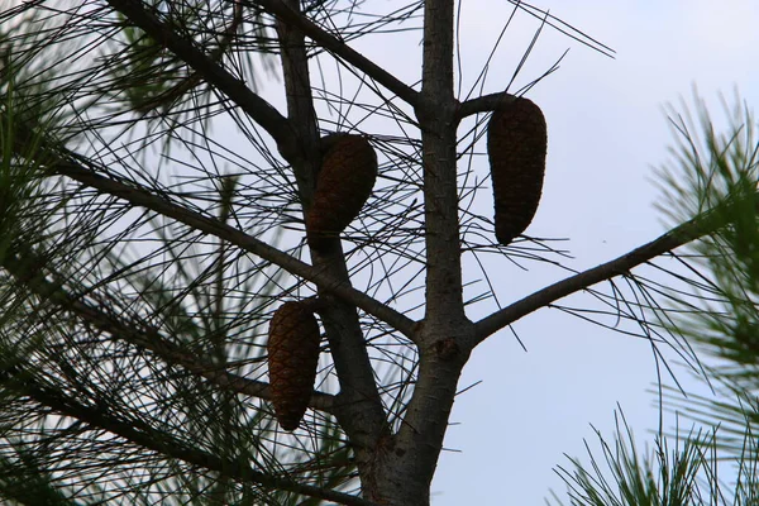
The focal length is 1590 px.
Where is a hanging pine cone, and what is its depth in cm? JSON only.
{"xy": [516, 165], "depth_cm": 126.6}
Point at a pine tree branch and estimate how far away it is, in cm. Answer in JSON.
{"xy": [223, 232], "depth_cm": 133.7}
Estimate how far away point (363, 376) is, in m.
1.37
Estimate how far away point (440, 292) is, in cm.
128.7
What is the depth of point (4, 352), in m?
1.23
